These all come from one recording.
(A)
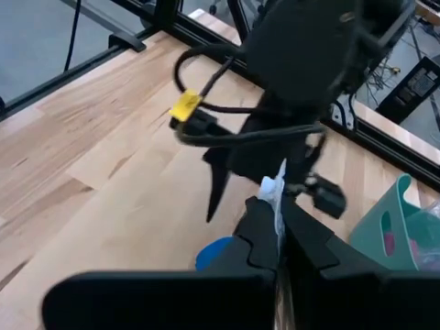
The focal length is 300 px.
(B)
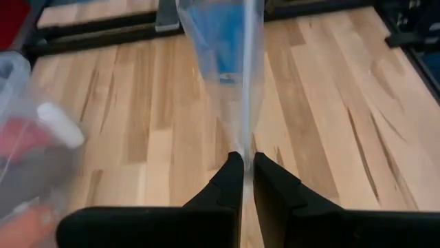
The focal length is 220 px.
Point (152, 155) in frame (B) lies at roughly 0.35 m from the camera.
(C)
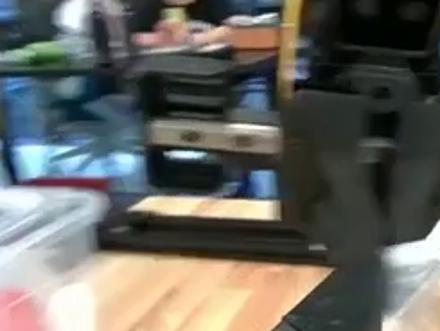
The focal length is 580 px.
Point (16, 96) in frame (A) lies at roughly 0.40 m from the camera.
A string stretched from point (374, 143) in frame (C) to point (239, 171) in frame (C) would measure 0.06 m.
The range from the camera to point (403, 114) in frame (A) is 2.24 m.
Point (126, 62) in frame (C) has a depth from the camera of 2.04 m.
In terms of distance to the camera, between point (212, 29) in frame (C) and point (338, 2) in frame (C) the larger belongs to point (212, 29) in frame (C).
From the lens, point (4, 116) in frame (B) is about 0.22 m away.
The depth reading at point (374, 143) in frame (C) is 0.22 m.
